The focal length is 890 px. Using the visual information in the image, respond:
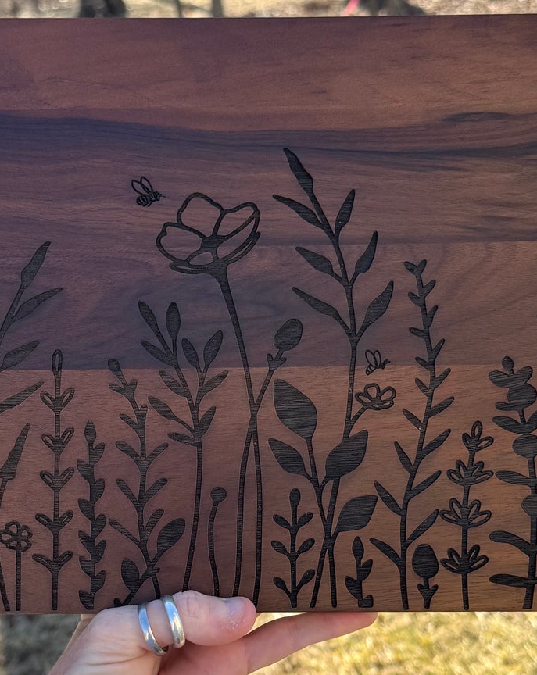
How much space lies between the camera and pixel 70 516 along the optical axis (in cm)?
139

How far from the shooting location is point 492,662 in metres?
2.41

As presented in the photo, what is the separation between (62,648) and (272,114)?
6.65 ft

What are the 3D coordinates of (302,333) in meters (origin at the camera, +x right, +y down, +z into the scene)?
(0.05, -0.01, 1.39)

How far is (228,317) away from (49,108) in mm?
428

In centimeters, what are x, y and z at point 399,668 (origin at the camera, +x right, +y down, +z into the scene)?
(35, 88, 248)

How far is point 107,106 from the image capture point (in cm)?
135

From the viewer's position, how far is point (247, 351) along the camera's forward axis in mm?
1385

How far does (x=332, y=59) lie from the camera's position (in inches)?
53.6

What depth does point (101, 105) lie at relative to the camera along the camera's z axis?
4.44ft

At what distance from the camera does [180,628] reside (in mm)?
1313

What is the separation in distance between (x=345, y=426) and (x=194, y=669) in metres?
0.45

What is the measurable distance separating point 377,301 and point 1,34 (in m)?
0.72

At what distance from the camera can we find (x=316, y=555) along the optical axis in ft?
4.64

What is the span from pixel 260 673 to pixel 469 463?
1.43m

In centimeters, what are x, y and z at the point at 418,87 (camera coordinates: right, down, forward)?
(23, -39, 136)

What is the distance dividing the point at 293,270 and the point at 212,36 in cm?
39

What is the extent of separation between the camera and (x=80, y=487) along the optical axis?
4.55 ft
